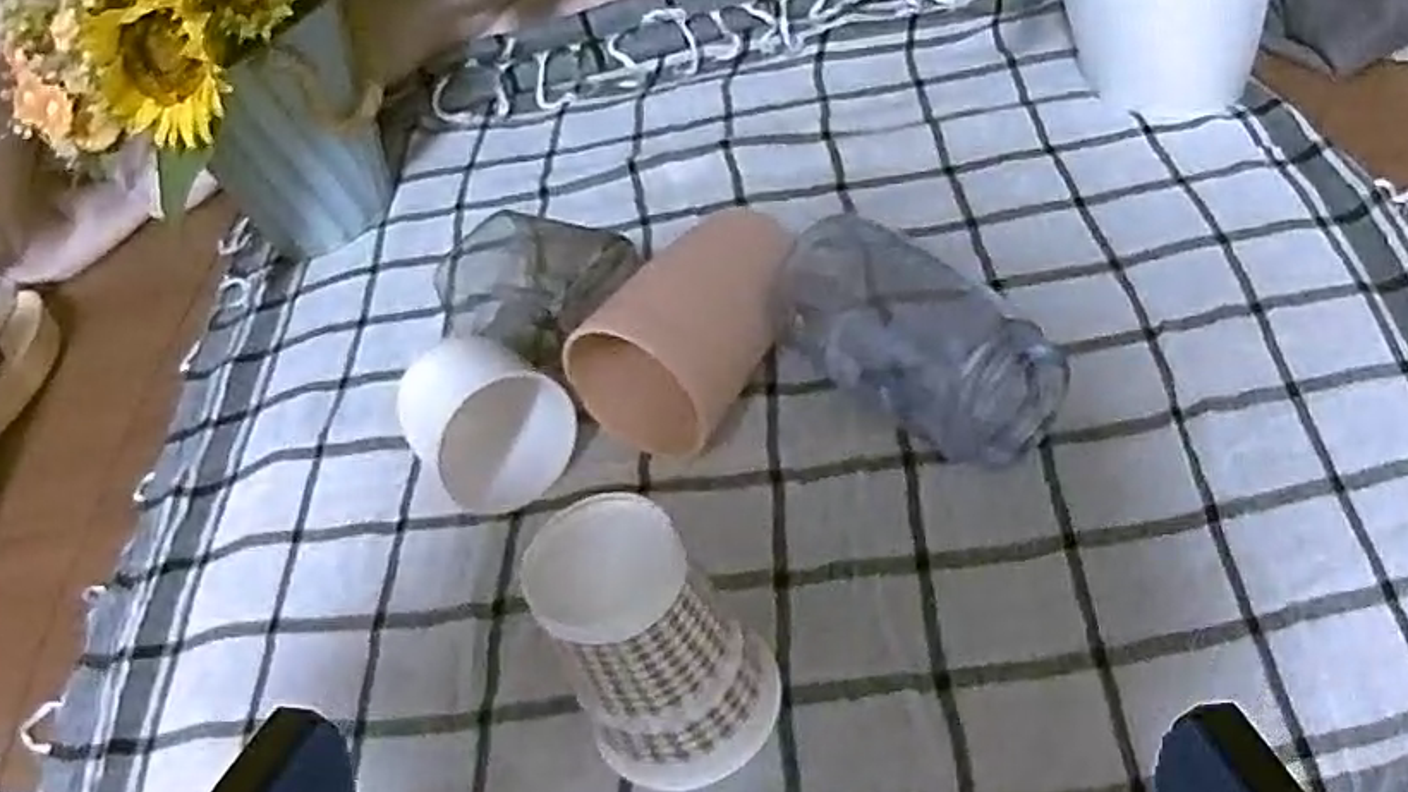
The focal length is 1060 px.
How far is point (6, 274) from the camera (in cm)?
76.3
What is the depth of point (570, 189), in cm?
64.7
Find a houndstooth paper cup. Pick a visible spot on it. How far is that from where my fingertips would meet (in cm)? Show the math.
Where the fingertips would meet: at (760, 713), depth ~ 12.9 cm
Houndstooth paper cup: at (653, 648), depth ~ 31.5 cm
Ahead = object depth - fingertip depth = 31.5 - 12.9 = 18.6 cm
Right of the fingertips ~ -3.1 cm
Down from the fingertips ~ 3.2 cm
Distance = sqrt(ahead**2 + right**2 + down**2) = sqrt(18.6**2 + (-3.1)**2 + 3.2**2) = 19.1 cm
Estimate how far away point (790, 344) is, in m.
0.47
